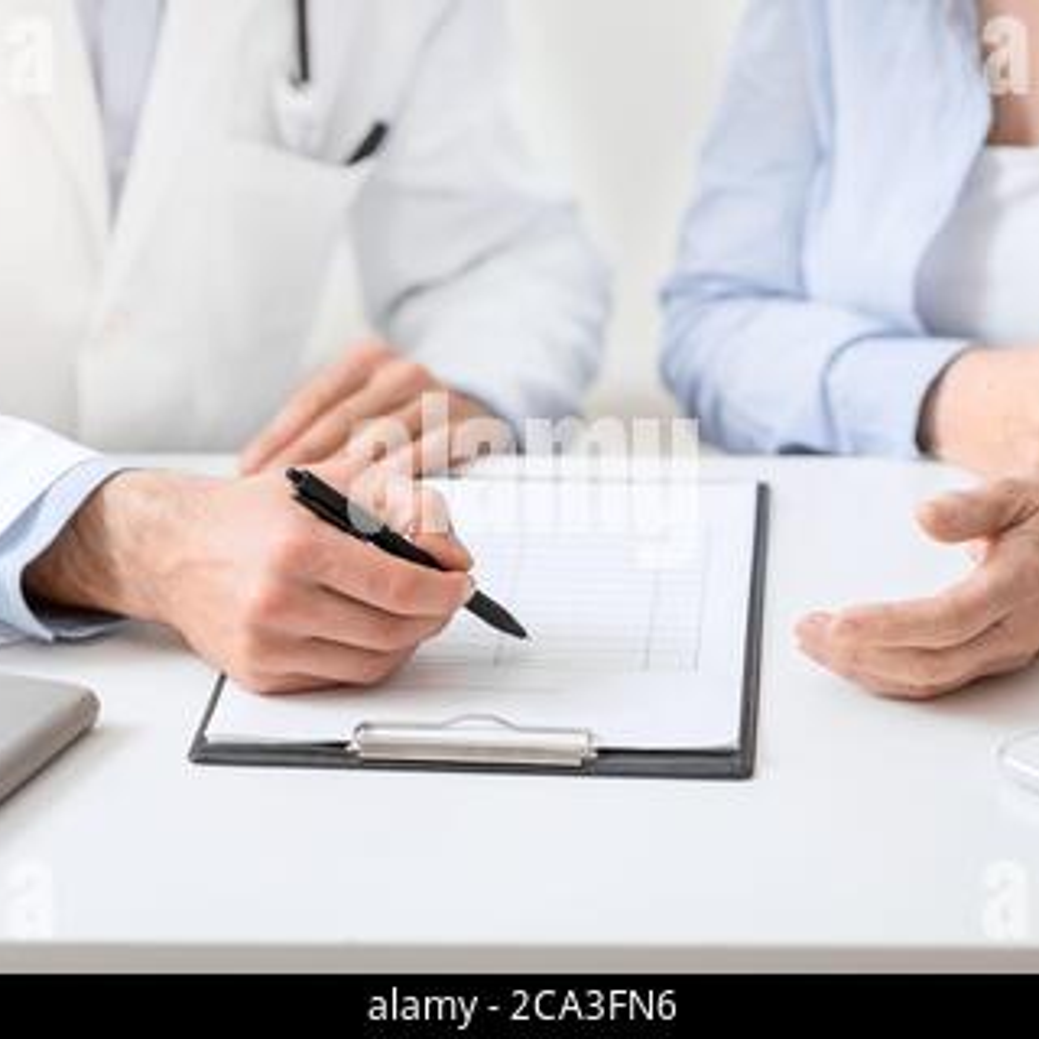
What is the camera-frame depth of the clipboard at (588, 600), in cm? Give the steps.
Edge pixels: (212, 688), (757, 702)
Actual size across the view ≈ 25.1 cm
Size in the image = √((757 - 212)² + (702 - 688)²) = 545 px
Focal length ≈ 2070 px
Depth = focal length · actual size / size in the image = 2070 · 25.1 / 545 = 95.3 cm
